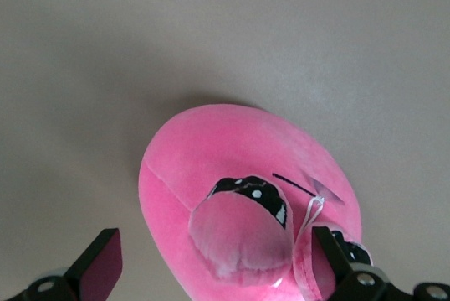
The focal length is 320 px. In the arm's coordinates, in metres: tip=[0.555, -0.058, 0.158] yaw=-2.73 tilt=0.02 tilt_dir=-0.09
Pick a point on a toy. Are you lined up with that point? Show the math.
Toy: at (244, 164)
Going straight down, the gripper lands at: (221, 200)
Error right in the image ~ 0.016 m
Error up in the image ~ 0.011 m
Image right, in the arm's axes = (cos(yaw), sin(yaw)) = (cos(-2.73), sin(-2.73)) = (-0.916, -0.400)
Image up, in the arm's axes = (-sin(yaw), cos(yaw)) = (0.400, -0.916)
Move = error right * image right + error up * image up = 0.016 * (-0.916, -0.400) + 0.011 * (0.400, -0.916) = (-0.010, -0.016) m
Goal = tip + move = (0.555, -0.058) + (-0.010, -0.016) = (0.545, -0.074) m
Length of the move = sqrt((-0.010)**2 + (-0.016)**2) = 0.019 m
Lined up (within 0.02 m)? 0.019 < 0.02, so yes
